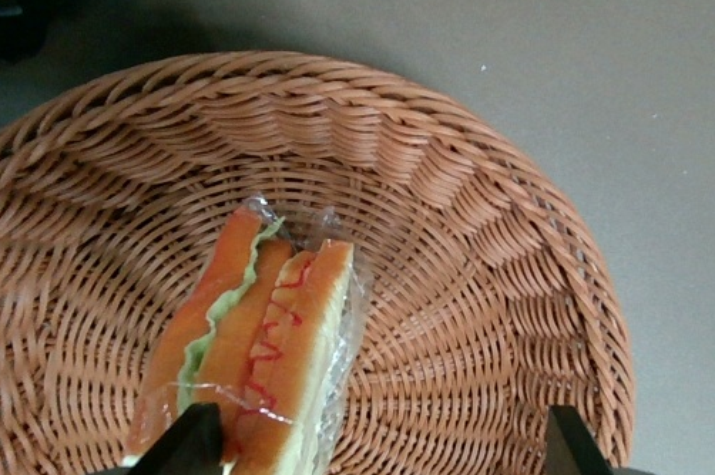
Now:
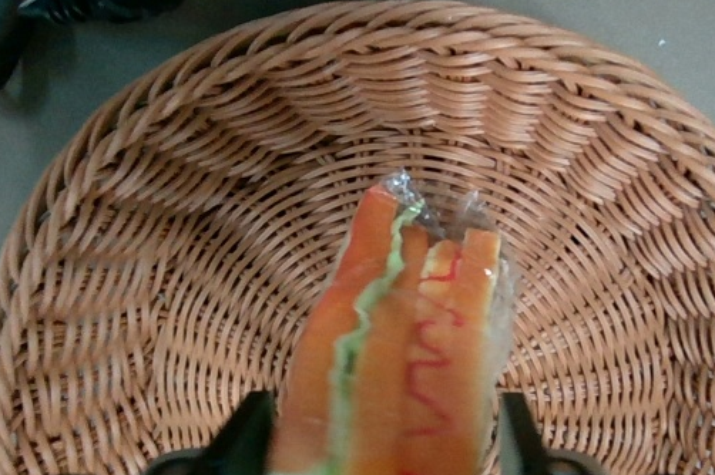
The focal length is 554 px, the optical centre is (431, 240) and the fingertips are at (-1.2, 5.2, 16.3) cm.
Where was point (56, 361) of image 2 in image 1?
out of view
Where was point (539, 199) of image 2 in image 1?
[389, 209]
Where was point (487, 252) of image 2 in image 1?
[337, 259]
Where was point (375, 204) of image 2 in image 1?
[238, 225]
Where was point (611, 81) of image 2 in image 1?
[426, 113]
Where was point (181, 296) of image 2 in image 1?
[67, 323]
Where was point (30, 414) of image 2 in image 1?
out of view
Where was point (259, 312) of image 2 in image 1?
[146, 329]
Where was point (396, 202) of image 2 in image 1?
[258, 222]
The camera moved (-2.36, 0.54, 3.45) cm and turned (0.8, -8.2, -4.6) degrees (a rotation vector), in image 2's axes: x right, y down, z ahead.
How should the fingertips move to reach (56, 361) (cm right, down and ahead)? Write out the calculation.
In image 1: out of view, so can't triangulate
Depth ≈ 20.2 cm
Right of the camera ≈ -13.8 cm
Down from the camera ≈ 4.5 cm
Offset = (right, down, depth) - fingertips = (-13.8, 4.5, 20.2) - (-1.2, 5.2, 16.3) = (-12.6, -0.7, 3.9) cm
Would closing now pinch that exact spot? no
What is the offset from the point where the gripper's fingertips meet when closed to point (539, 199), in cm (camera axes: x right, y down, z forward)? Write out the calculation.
In image 1: (389, 209)
Lens distortion: small
With the camera's turn undone = (389, 209) rotated by (-0.8, 8.2, 4.6) degrees = (471, 217)
Parallax in x = 471 - 539 = -68 px
Pixels from centre = 471 - 431 = 40 px
Depth = (focal length × move right - pixels from centre × move ahead) / parallax = (554 × (-2.36) - 40 × 3.45) / (-68) = (-1307.44 - 138) / (-68) = -1445.44 / (-68) = 21.3 cm
Right of the camera = (x - centre x) × depth / focal length = (539 - 431) × 21.3 / 554 = 4.2 cm
Down from the camera = (y - centre y) × depth / focal length = (199 - 240) × 21.3 / 554 = -1.6 cm
Offset = (right, down, depth) - fingertips = (4.2, -1.6, 21.3) - (-1.2, 5.2, 16.3) = (5.4, -6.8, 5.0) cm
Would closing now pinch that exact spot? no
